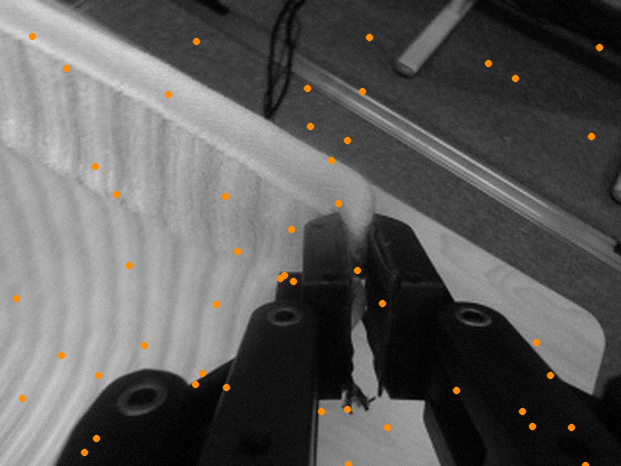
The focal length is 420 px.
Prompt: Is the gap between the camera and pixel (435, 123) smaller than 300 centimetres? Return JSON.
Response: {"estimate": true}

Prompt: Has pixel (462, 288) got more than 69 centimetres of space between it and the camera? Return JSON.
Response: {"estimate": false}

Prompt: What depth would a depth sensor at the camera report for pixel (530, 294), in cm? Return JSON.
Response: {"estimate_cm": 38.9}

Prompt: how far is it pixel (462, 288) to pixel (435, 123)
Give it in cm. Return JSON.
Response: {"estimate_cm": 108.2}

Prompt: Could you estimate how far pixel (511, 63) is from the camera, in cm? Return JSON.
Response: {"estimate_cm": 151.0}

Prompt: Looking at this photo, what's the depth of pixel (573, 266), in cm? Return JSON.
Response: {"estimate_cm": 119.4}

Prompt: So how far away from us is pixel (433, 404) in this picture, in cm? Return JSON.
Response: {"estimate_cm": 7.7}

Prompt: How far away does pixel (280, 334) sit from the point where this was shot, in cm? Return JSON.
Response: {"estimate_cm": 6.8}

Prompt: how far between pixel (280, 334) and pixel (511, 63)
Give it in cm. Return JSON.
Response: {"estimate_cm": 173.5}

